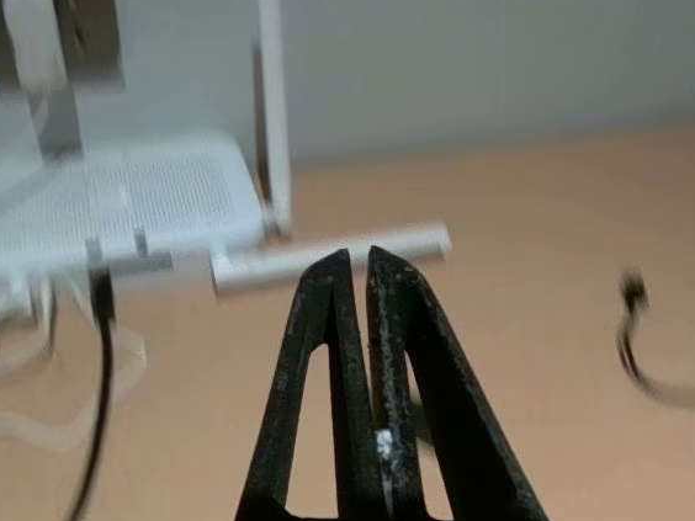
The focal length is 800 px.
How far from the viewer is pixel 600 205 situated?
2.246 feet

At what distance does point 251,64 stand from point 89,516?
34.6 cm

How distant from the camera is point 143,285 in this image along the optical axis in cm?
56.0

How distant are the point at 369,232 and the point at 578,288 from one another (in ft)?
0.53

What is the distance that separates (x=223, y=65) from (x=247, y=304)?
18.0cm

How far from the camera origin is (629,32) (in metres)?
0.71

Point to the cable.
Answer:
(106, 365)

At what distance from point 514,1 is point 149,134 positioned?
0.30 metres

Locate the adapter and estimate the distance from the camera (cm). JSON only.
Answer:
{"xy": [33, 25], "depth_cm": 46.9}

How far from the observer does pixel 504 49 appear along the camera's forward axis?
2.227 ft

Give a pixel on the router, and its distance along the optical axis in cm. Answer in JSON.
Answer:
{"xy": [115, 198], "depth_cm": 58.0}

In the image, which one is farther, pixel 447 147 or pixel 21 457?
pixel 447 147

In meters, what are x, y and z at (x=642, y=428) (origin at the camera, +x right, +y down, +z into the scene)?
(0.176, 0.103, 0.492)

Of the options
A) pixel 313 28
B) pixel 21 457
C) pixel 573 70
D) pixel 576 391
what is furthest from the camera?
pixel 573 70

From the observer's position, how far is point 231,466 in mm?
452

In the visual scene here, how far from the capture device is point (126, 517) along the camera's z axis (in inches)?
16.68

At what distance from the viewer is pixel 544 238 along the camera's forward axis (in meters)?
0.64

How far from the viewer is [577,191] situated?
700 mm

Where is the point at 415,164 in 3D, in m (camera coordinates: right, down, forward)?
(0.057, -0.080, 0.717)

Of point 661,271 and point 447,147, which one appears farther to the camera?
point 447,147
